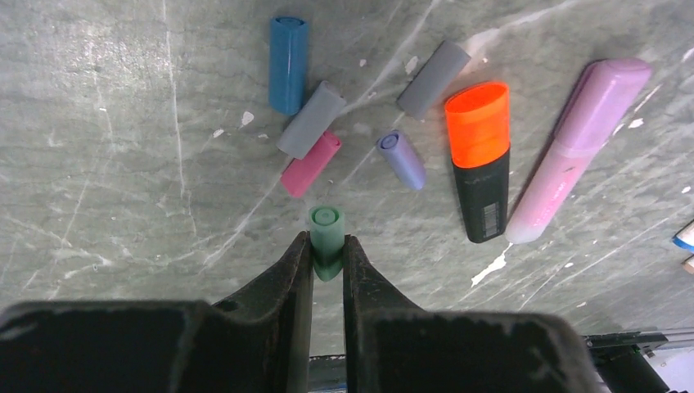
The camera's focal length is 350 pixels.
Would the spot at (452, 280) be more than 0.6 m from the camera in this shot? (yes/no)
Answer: no
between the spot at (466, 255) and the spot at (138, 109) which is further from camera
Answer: the spot at (466, 255)
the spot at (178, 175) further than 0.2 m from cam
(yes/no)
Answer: no
